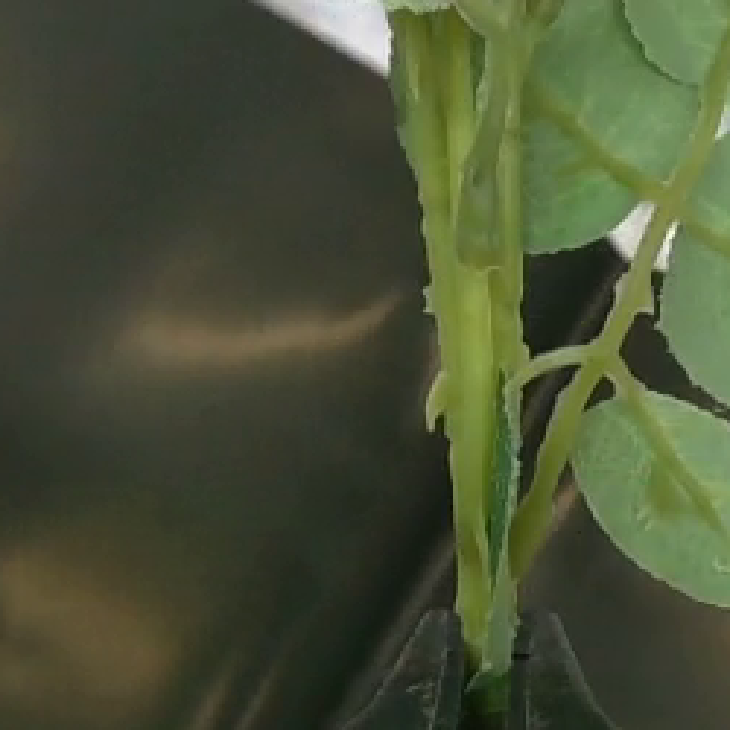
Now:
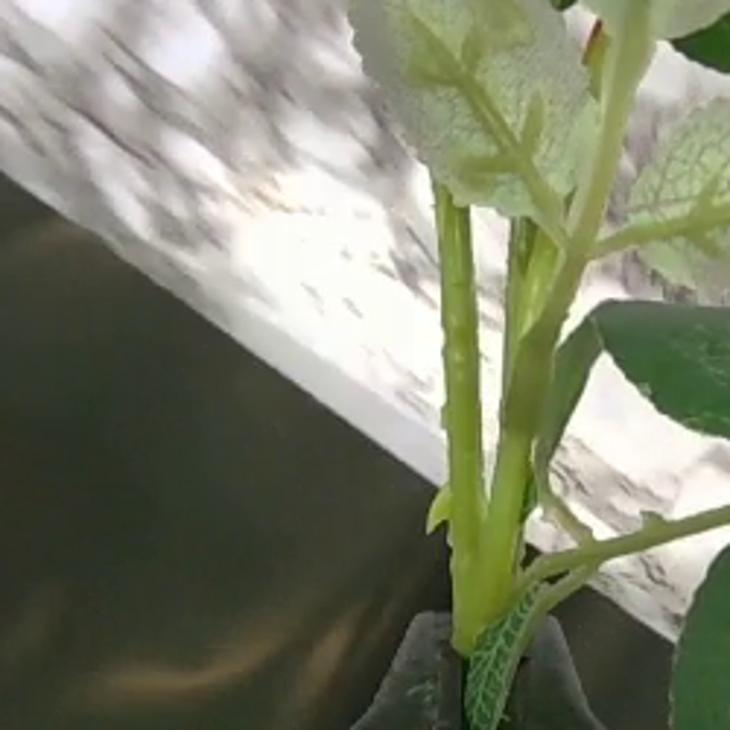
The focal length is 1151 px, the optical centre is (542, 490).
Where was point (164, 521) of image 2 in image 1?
[239, 220]
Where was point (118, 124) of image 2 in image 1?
out of view
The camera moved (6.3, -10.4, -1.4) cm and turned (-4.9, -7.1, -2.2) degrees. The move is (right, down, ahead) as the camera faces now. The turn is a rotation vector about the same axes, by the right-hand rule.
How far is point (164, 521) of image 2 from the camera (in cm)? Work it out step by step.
Same point in image 1: (239, 220)
Lens distortion: small
Without the rotation = (239, 220) rotated by (4.9, 7.1, 2.2) degrees = (394, 113)
Disparity in y = 113 - 521 = -408 px
Pixels from centre = 113 - 490 = -377 px
Depth = (focal length × move down - pixels from centre × move ahead) / disparity = (1151 × (-10.4) - (-377) × (-1.4)) / (-408) = (-11970.4 - 527.8) / (-408) = -12498.2 / (-408) = 30.6 cm
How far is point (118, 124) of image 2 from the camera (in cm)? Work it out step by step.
Same point in image 1: out of view, so can't triangulate
Depth by eye ≈ 32.2 cm
